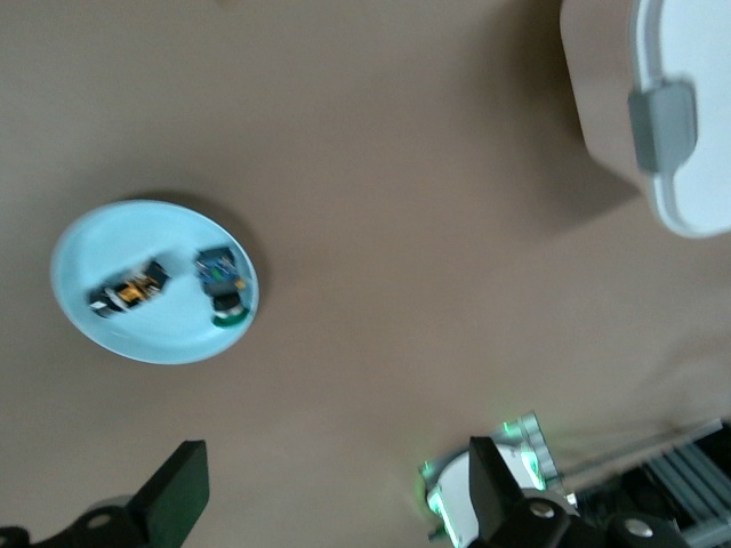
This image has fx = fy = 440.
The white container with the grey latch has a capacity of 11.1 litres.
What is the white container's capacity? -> 11.1 litres
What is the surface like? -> plain beige-brown surface
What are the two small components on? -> a light blue plate
Farther one, the grey clip @ (663,122) or the orange switch @ (128,293)? -> orange switch
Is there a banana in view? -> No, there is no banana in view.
